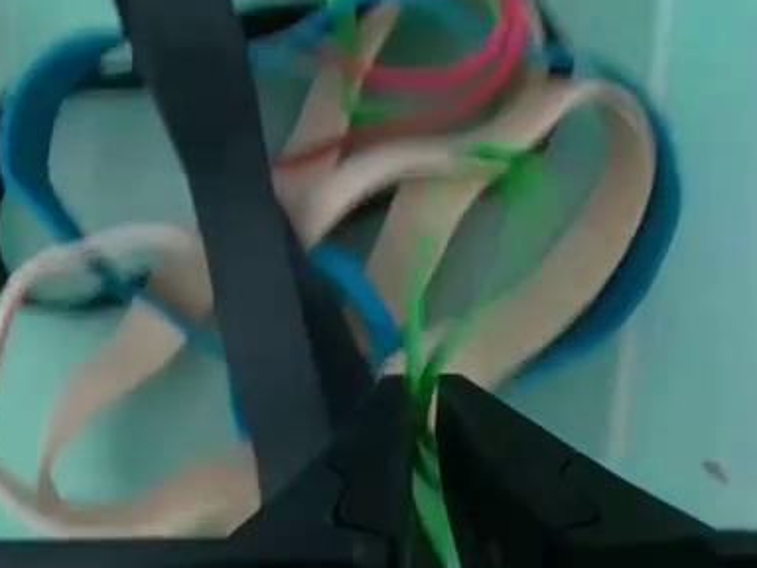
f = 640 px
**Question:** Estimate the distance from the fingertips to the black strap near column 298, row 367. [mm]
**Answer:** 21

